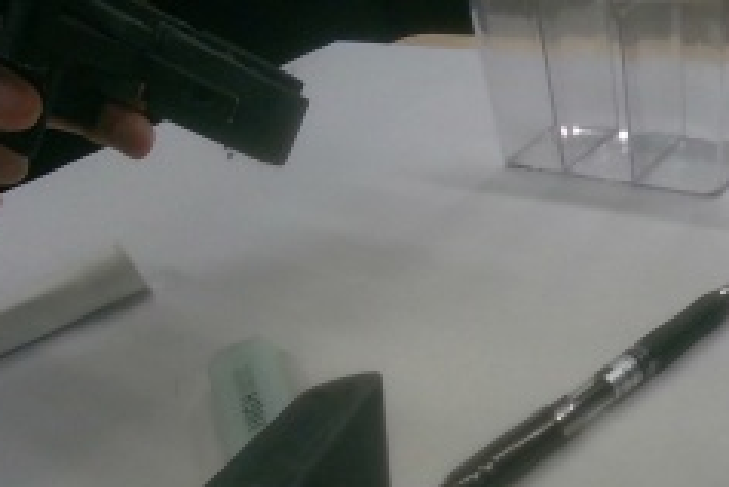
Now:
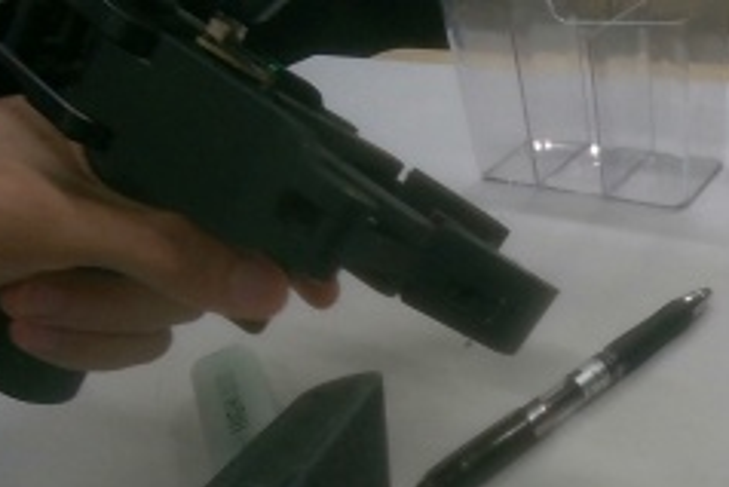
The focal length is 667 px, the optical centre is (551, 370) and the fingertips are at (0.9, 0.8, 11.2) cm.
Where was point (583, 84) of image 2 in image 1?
[612, 67]
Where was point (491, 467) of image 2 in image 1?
[517, 468]
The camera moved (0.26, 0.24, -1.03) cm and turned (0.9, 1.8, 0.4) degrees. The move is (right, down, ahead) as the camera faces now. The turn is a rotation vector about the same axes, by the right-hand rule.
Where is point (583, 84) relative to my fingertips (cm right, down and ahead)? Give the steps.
Match in image 1: (612, 67)
Lens distortion: small
Without the rotation = (612, 67) rotated by (-0.9, -1.8, -0.4) degrees = (589, 80)
Parallax in x = 589 - 583 = 6 px, too small to triangulate
Depth: about 30.8 cm
Right of the camera = (x - centre x) * depth / focal length = (583 - 551) * 30.8 / 667 = 1.5 cm
Down from the camera = (y - centre y) * depth / focal length = (84 - 370) * 30.8 / 667 = -13.2 cm
Offset = (right, down, depth) - fingertips = (1.5, -13.2, 30.8) - (0.9, 0.8, 11.2) = (0.6, -14.0, 19.6) cm
Is that point where the fingertips would close? no
